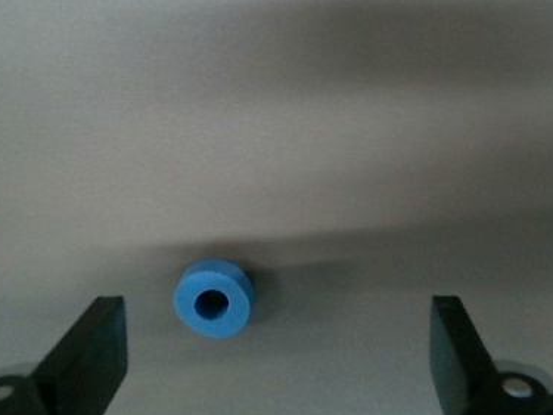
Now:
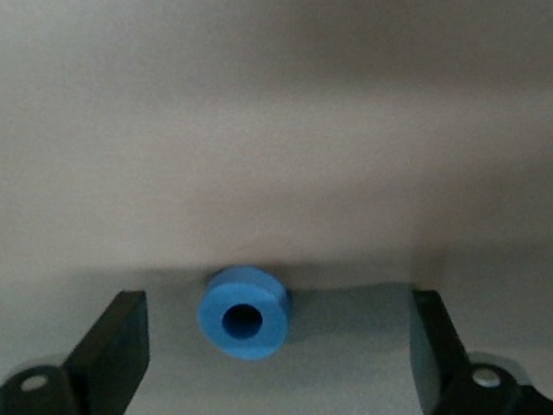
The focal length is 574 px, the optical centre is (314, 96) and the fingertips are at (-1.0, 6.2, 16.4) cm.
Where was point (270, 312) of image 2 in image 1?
[236, 296]
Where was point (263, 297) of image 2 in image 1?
[229, 283]
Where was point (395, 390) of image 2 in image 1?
[346, 361]
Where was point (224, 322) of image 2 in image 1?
[196, 306]
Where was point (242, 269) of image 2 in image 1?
[211, 260]
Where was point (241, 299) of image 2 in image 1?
[210, 285]
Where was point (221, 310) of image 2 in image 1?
[193, 296]
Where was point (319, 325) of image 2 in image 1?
[278, 306]
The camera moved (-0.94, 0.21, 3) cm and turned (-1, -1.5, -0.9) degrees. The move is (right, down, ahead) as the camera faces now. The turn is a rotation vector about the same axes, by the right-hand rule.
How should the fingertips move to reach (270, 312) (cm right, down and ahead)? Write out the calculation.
Match in image 1: (236, 296)
Lens distortion: small
With the camera's turn undone = (236, 296) rotated by (1, 1.5, 0.9) degrees = (249, 283)
Parallax in y = 283 - 312 = -29 px
Pixels from centre = 283 - 96 = 187 px
Depth = (focal length × move down - pixels from centre × move ahead) / parallax = (574 × 0.21 - 187 × 3) / (-29) = (120.54 - 561) / (-29) = -440.46 / (-29) = 15.2 cm
Right of the camera = (x - centre x) × depth / focal length = (270 - 314) × 15.2 / 574 = -1.2 cm
Down from the camera = (y - centre y) × depth / focal length = (312 - 96) × 15.2 / 574 = 5.7 cm
Offset = (right, down, depth) - fingertips = (-1.2, 5.7, 15.2) - (-1.0, 6.2, 16.4) = (-0.2, -0.5, -1.2) cm
Between the fingers? yes
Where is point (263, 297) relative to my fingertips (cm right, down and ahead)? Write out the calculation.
Match in image 1: (229, 283)
Lens distortion: small
With the camera's turn undone = (229, 283) rotated by (1, 1.5, 0.9) degrees = (242, 270)
Parallax in y = 270 - 297 = -27 px
Pixels from centre = 270 - 96 = 174 px
Depth = (focal length × move down - pixels from centre × move ahead) / parallax = (574 × 0.21 - 174 × 3) / (-27) = (120.54 - 522) / (-27) = -401.46 / (-27) = 14.9 cm
Right of the camera = (x - centre x) × depth / focal length = (263 - 314) × 14.9 / 574 = -1.3 cm
Down from the camera = (y - centre y) × depth / focal length = (297 - 96) × 14.9 / 574 = 5.2 cm
Offset = (right, down, depth) - fingertips = (-1.3, 5.2, 14.9) - (-1.0, 6.2, 16.4) = (-0.3, -1.0, -1.5) cm
Between the fingers? maybe
